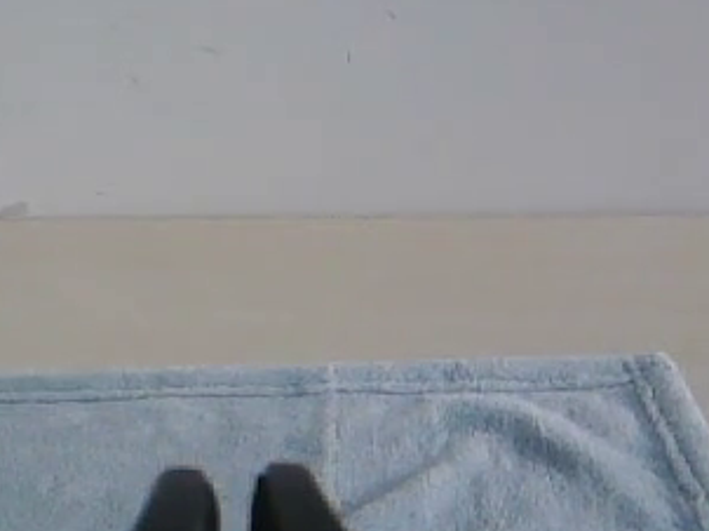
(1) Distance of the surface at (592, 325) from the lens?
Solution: approximately 0.585 meters
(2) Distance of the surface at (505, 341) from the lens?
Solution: approximately 0.569 meters
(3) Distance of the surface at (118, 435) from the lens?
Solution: approximately 0.495 meters
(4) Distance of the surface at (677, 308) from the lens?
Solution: approximately 0.600 meters
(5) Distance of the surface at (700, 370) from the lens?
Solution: approximately 0.547 meters
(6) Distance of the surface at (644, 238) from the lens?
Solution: approximately 0.674 meters
